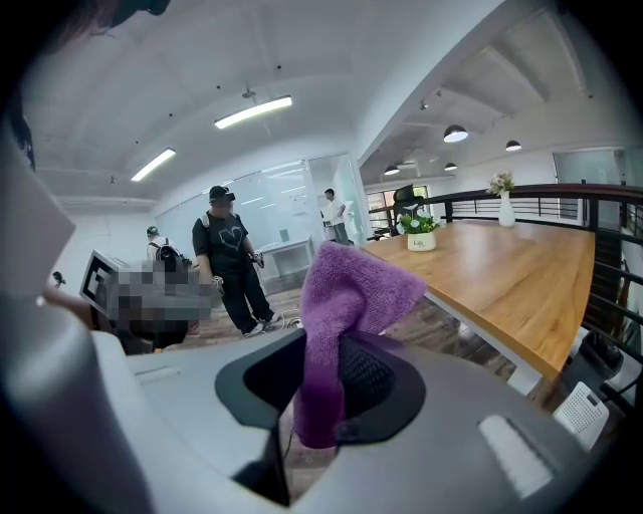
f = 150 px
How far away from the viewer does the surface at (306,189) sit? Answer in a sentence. From the lens, the surface at (306,189) is about 3.136 meters away.
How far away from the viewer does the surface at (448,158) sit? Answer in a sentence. From the lens, the surface at (448,158) is about 4.356 meters away.
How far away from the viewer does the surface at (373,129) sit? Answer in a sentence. From the lens, the surface at (373,129) is about 2.030 meters away.
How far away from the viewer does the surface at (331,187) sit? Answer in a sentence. From the lens, the surface at (331,187) is about 3.709 meters away.
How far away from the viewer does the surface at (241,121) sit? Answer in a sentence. From the lens, the surface at (241,121) is about 2.538 meters away.
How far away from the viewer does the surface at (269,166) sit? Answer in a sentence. From the lens, the surface at (269,166) is about 2.961 meters away.
